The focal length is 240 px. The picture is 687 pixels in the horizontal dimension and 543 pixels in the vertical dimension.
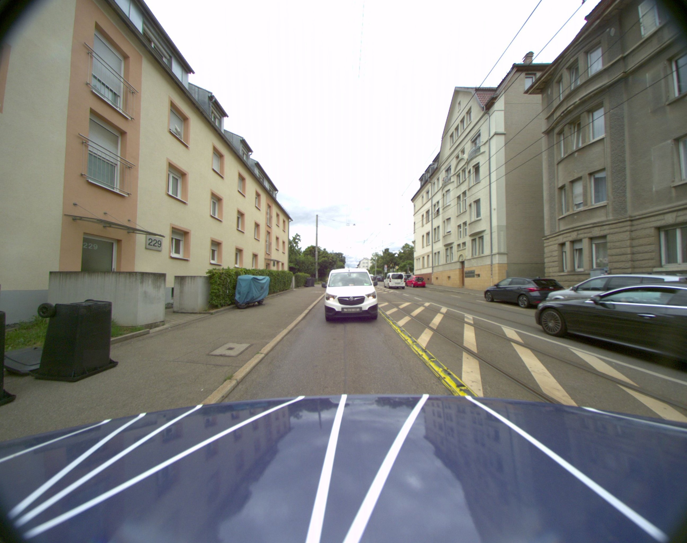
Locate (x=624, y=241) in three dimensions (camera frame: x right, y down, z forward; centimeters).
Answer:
(1235, -146, 1063)

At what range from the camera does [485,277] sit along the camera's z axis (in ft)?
67.8

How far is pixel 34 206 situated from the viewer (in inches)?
224

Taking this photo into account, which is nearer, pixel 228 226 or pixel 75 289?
pixel 75 289

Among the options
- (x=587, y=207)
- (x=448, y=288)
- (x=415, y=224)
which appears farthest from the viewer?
(x=415, y=224)

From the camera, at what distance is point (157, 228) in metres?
9.41

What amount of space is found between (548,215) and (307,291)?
1807cm

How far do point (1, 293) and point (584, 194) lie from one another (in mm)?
21112

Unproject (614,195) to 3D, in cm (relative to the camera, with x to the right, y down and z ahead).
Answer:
(1234, -359, 1104)

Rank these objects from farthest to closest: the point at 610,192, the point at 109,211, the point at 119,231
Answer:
the point at 610,192 > the point at 109,211 > the point at 119,231

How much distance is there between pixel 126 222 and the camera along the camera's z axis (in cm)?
804

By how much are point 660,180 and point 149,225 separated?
65.3 feet

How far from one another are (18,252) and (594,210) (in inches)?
811

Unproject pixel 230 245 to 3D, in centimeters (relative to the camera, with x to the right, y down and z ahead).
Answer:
(-724, -182, 1522)

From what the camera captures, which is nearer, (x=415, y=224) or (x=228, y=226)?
(x=228, y=226)

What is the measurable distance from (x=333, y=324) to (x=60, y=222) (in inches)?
308

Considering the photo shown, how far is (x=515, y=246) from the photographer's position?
19.0 meters

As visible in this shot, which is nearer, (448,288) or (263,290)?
(263,290)

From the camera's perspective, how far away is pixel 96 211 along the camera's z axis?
7.09 metres

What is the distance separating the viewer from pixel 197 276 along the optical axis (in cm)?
1194

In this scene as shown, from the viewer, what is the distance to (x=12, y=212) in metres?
5.32

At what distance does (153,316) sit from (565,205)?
1963 cm

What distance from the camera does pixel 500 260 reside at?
19014 millimetres
